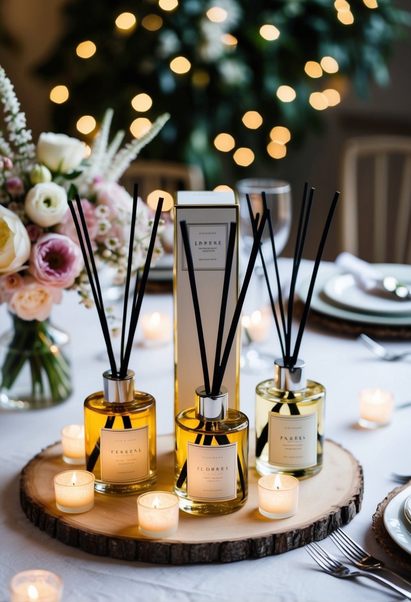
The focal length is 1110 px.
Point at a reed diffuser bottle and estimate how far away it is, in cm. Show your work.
Pixel: (119, 396)
Endpoints: (122, 493), (136, 184)
Size in pixels = √((136 - 122)² + (493 - 184)²) = 309 px
Physical size ≈ 28.7 cm
Depth = focal length × physical size / size in pixels = 1110 × 28.7 / 309 = 103.1 cm
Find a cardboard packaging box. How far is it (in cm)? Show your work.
Pixel: (209, 290)
Endpoints: (192, 406), (206, 191)
Size in pixels = √((206 - 192)² + (406 - 191)²) = 215 px
Physical size ≈ 20.4 cm
Depth = focal length × physical size / size in pixels = 1110 × 20.4 / 215 = 105.3 cm
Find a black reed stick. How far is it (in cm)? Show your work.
Pixel: (129, 268)
Endpoints: (120, 364), (136, 183)
Size in pixels = √((136 - 120)² + (364 - 183)²) = 182 px
Physical size ≈ 16.4 cm
Depth = focal length × physical size / size in pixels = 1110 × 16.4 / 182 = 100.0 cm
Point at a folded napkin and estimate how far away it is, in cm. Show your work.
Pixel: (360, 272)
Endpoints: (338, 255), (380, 287)
Size in pixels = √((380 - 338)² + (287 - 255)²) = 53 px
Physical size ≈ 7.8 cm
Depth = focal length × physical size / size in pixels = 1110 × 7.8 / 53 = 163.4 cm
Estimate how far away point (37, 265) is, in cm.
117.8
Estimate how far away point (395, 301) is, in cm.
156.5
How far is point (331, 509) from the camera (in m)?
1.021
